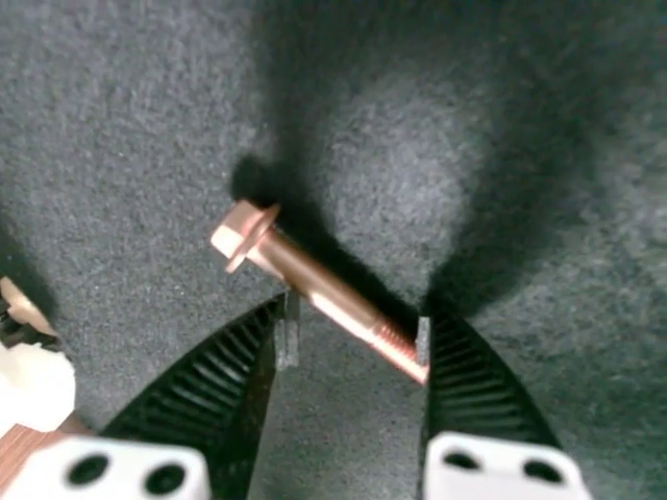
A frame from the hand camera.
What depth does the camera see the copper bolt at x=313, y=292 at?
4.5 in
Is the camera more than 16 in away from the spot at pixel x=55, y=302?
no
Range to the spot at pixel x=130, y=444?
3.0 in
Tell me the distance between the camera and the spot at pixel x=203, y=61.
4.0 in
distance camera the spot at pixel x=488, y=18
3.1 in
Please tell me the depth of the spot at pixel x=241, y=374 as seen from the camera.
3.8 in
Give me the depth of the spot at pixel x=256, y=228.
4.3 in
